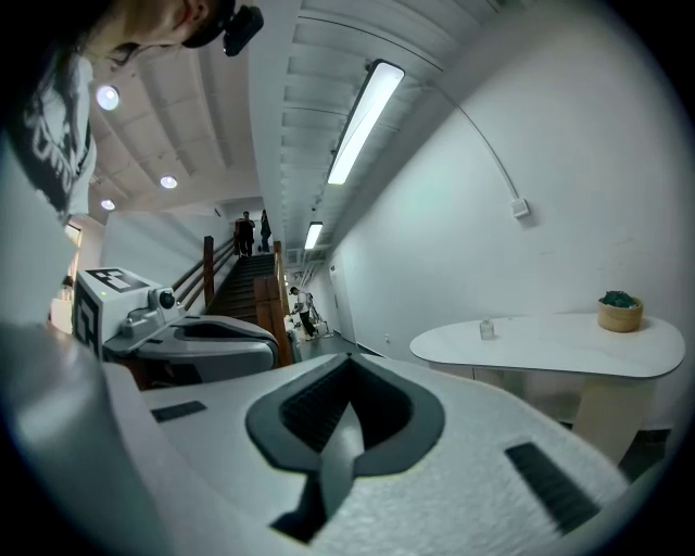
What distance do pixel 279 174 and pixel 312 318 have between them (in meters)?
4.06

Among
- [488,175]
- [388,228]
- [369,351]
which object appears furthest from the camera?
[369,351]

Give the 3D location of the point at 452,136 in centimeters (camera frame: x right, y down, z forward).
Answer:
(75.4, -101.2, 86.3)

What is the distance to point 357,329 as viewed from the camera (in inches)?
124.60

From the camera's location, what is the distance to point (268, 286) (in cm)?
101.4

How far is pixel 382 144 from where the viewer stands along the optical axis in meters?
1.60

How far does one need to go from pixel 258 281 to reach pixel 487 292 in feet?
4.94

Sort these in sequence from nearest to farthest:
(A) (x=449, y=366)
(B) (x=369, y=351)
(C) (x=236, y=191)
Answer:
(A) (x=449, y=366) < (B) (x=369, y=351) < (C) (x=236, y=191)

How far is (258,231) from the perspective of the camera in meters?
5.08

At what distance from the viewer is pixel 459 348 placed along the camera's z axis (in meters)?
0.66

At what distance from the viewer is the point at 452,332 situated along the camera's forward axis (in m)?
0.85

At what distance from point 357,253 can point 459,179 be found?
6.418ft

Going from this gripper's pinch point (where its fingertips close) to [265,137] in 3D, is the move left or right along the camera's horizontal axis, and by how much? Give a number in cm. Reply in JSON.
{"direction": "left", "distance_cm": 68.9}

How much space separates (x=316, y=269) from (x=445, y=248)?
4.28m

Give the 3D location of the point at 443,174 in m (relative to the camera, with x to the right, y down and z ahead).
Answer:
(0.724, -0.770, 1.040)

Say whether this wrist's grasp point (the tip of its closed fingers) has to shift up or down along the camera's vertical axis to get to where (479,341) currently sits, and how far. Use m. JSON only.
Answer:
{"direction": "down", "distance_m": 0.273}

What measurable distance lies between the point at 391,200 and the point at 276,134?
1.32m

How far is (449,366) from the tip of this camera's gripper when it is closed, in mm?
761

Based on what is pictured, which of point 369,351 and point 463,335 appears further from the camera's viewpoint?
point 369,351

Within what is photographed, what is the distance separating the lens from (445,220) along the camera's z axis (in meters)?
1.12

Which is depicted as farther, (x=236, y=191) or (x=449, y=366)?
(x=236, y=191)

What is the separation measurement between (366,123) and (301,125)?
2.248 ft

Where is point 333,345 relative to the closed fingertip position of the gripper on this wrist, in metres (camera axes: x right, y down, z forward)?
(-0.351, 1.620, 3.531)

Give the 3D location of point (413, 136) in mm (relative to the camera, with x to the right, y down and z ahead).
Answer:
(597, -1293, 1202)

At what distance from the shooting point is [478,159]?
75.7cm

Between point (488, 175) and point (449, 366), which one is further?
point (488, 175)

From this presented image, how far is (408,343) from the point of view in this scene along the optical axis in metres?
1.72
